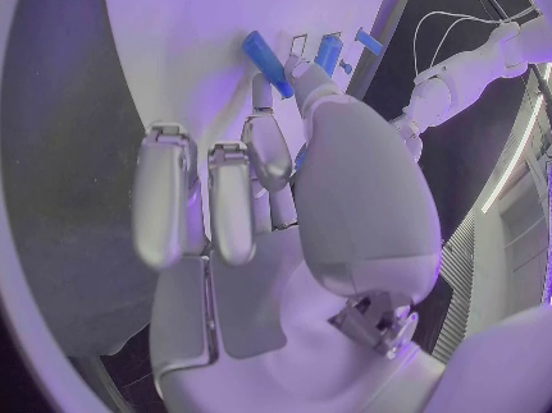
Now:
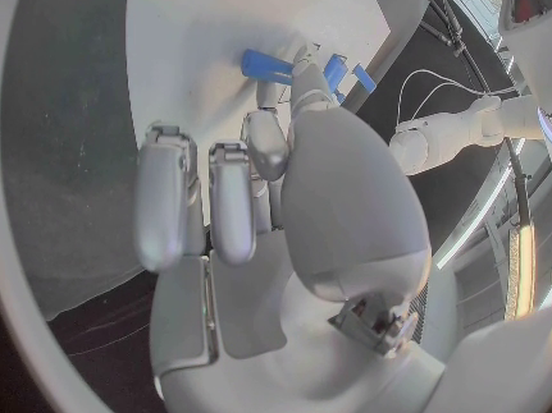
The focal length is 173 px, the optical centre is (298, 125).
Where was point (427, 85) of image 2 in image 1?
[440, 26]
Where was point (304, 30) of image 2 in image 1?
[289, 26]
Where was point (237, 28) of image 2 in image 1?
[225, 56]
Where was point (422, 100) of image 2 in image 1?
[438, 43]
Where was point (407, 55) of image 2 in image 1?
[416, 0]
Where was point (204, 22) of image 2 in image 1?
[195, 66]
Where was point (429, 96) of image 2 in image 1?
[445, 37]
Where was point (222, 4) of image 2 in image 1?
[205, 45]
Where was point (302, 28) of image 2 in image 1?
[288, 26]
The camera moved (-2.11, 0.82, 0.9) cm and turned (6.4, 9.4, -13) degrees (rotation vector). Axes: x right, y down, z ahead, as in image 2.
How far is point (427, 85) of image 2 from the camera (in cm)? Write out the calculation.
Match in image 1: (440, 26)
Lens distortion: too large to triangulate
Depth ≈ 58.3 cm
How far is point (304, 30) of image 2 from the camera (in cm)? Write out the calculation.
Match in image 1: (289, 26)
Lens distortion: too large to triangulate
Depth ≈ 13.2 cm
